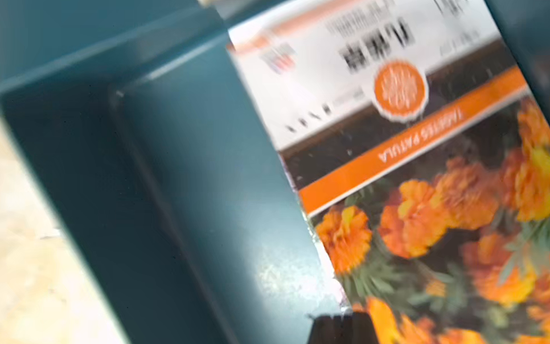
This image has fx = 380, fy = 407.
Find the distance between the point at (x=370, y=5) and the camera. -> Somewhere near 16.1 cm.
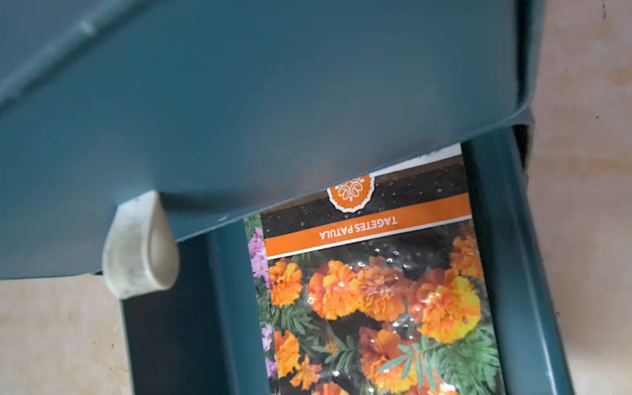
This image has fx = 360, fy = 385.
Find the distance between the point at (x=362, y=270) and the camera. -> Somewhere near 17.0 cm.
